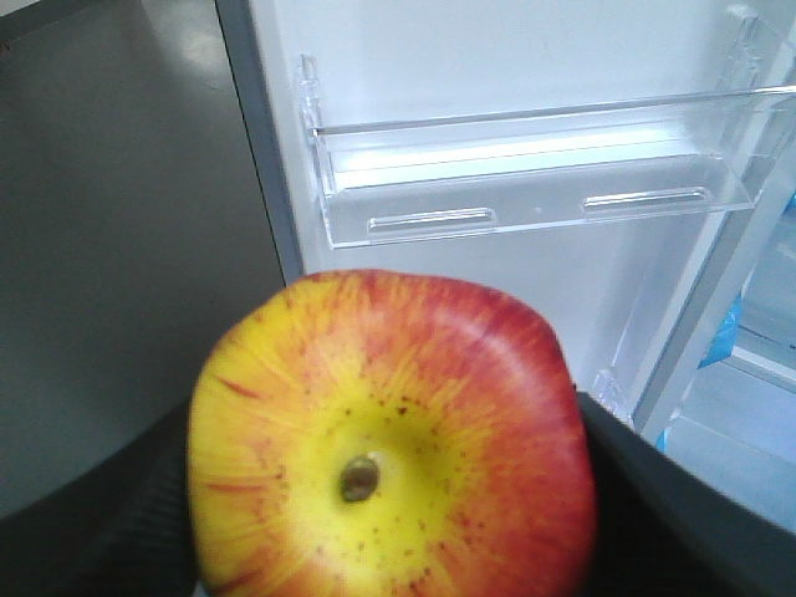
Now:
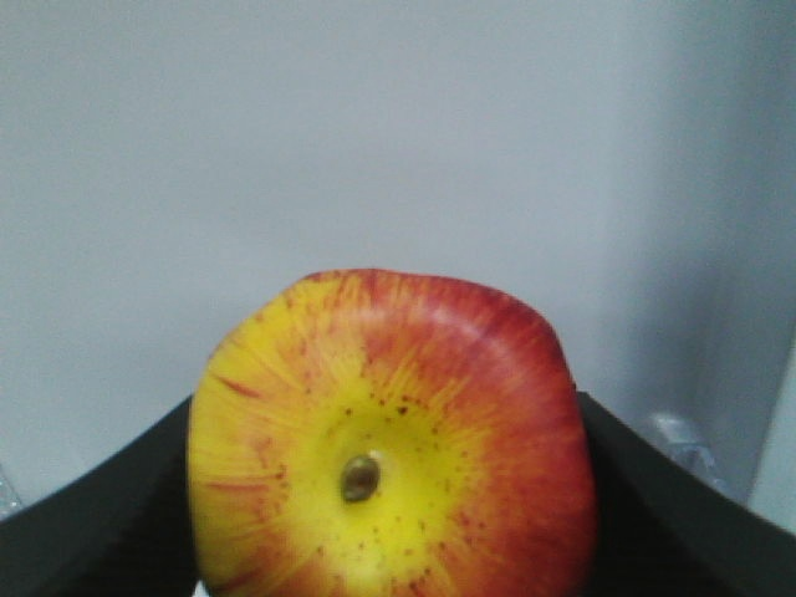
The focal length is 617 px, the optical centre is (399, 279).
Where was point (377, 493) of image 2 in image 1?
moved
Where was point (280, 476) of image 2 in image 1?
moved
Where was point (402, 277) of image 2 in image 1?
moved
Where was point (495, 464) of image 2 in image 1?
moved
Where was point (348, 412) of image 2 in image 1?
moved
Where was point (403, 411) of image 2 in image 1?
moved
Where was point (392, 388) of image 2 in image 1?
moved
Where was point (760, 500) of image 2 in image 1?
[790, 7]
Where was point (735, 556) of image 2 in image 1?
on the gripper
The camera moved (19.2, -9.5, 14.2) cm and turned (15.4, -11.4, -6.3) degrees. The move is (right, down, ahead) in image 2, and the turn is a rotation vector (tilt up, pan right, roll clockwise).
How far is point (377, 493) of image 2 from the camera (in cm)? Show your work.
In image 1: it moved, so can't triangulate
Depth by eye ≈ 8.6 cm
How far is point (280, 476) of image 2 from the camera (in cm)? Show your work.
In image 1: it moved, so can't triangulate
Depth by eye ≈ 8.6 cm
